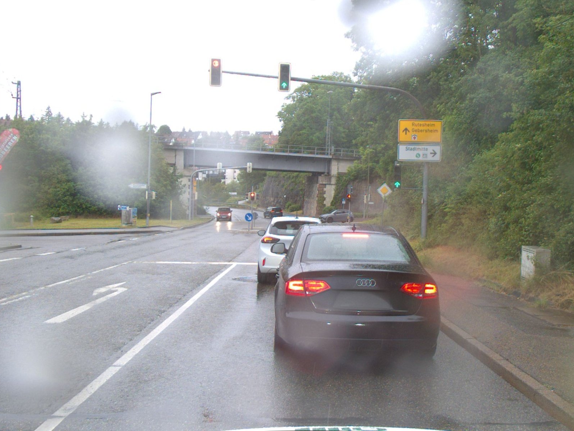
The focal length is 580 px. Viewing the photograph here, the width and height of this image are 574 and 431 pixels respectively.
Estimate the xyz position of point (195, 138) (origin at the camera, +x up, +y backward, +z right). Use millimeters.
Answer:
(8838, -69827, -10977)

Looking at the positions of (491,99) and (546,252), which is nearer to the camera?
(546,252)

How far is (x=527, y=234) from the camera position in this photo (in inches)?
497

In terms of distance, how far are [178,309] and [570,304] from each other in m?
6.55

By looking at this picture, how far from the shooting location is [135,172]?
215 ft

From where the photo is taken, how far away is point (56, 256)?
65.1 ft

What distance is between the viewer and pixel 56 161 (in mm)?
63546

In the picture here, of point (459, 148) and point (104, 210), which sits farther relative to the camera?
point (104, 210)

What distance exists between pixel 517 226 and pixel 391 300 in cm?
876

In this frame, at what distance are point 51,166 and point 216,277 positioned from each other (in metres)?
53.6

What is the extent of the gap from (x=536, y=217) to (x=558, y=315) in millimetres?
4137

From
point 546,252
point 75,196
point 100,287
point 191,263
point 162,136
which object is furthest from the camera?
point 162,136

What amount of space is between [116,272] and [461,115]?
13.0 m

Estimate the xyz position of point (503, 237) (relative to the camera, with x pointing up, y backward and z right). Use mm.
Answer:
(-562, -14980, 5670)

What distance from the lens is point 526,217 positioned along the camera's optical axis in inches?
512

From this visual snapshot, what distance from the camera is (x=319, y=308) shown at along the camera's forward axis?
18.2 feet

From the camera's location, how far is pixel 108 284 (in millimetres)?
12343

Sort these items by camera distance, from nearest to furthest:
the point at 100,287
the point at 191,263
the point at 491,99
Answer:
the point at 100,287 < the point at 191,263 < the point at 491,99

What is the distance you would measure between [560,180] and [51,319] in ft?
31.9

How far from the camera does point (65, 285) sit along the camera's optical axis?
1222 cm

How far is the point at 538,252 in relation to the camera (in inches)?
429

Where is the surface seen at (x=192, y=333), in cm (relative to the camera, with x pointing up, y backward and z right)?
(-143, -745, -121)
